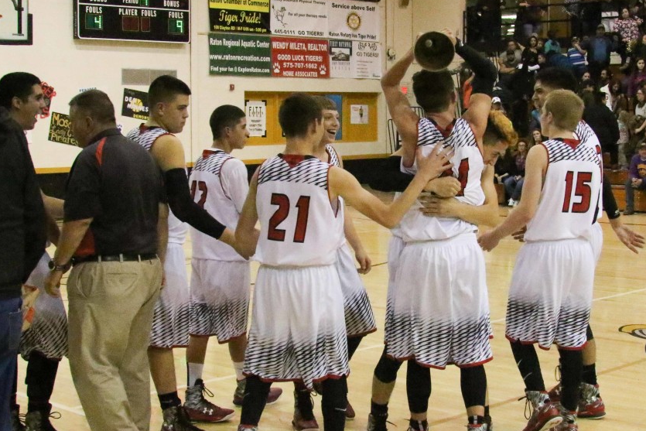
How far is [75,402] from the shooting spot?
6.06 metres

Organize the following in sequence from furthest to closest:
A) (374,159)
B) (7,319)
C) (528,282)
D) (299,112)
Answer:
(374,159) > (528,282) > (299,112) > (7,319)

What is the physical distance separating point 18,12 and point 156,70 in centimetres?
318

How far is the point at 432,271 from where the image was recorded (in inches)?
177

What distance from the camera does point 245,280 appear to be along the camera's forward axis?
570cm

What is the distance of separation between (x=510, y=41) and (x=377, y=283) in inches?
514

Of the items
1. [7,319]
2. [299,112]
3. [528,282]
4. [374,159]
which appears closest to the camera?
[7,319]

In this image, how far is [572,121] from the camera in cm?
515

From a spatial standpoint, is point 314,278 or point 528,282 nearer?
point 314,278

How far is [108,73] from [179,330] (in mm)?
14256

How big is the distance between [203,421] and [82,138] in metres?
1.89

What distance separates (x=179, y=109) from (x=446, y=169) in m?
1.55

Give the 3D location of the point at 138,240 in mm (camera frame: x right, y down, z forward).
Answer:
(-885, 119, 4506)

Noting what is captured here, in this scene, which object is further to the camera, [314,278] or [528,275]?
[528,275]

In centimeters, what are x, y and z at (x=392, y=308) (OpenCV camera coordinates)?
(35, 46, 469)

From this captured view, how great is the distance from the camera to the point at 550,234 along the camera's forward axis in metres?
5.18

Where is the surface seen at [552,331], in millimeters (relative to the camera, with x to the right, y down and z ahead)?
(1253, 633, 5145)

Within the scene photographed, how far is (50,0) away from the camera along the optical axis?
1777 centimetres

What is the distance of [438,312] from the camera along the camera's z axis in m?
4.50

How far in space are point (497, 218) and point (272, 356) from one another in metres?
1.35

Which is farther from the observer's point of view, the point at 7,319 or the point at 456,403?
the point at 456,403

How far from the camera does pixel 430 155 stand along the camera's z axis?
14.4ft

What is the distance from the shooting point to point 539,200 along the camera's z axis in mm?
5183
